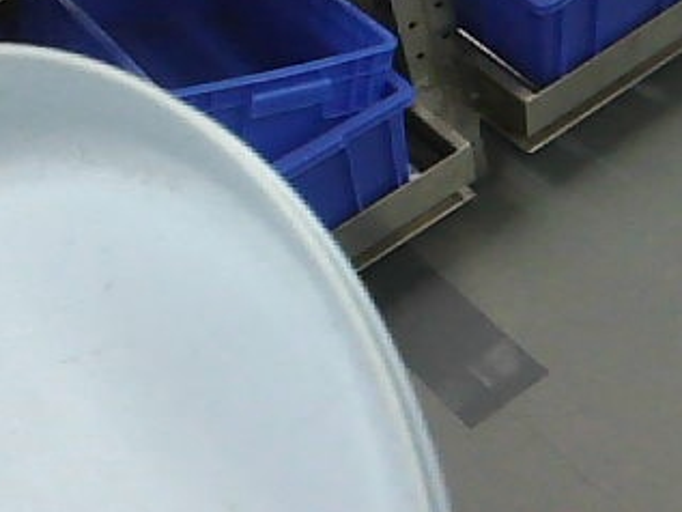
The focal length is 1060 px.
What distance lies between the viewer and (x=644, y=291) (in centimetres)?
135.2

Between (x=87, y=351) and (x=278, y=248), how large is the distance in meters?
0.039

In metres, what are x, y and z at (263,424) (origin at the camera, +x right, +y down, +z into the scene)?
(-0.011, 0.023, 0.147)

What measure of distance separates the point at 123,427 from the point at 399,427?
0.156 ft

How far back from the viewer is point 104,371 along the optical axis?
0.530ft

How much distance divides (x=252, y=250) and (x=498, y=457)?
1300 mm

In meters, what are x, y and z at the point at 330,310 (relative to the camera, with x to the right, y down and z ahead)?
(-0.001, 0.007, 0.141)

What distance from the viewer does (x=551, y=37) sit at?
1367 millimetres

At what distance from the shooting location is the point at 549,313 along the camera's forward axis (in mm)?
1454

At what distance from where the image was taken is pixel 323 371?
0.141 meters

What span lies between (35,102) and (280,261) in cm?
4.5

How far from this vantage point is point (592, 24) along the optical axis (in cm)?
138.6

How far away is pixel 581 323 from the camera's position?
1378 mm

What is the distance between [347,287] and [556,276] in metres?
1.435

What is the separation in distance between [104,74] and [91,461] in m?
0.056

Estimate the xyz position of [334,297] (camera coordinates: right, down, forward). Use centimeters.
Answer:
(-0.1, 0.5, 13.6)

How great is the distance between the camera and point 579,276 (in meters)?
1.475

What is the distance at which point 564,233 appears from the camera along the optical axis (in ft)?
5.318
